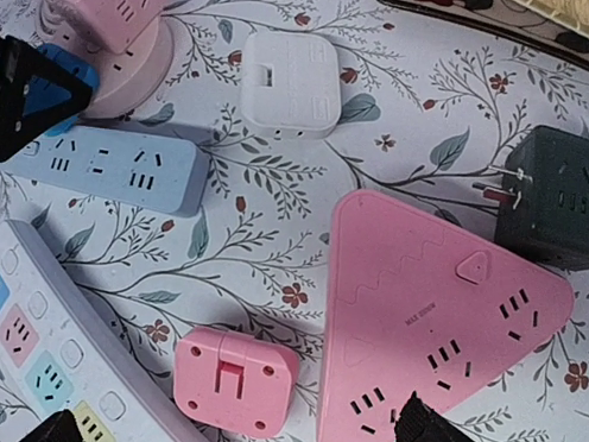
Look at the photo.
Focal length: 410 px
1. If the pink triangular strip were pushed directly toward the centre of the photo, which way would it move in the image, right or left?
Left
2. Which direction, left or right, would the pink square plug need to go to end up on the other side of the pink triangular strip as seen by the camera?
Right
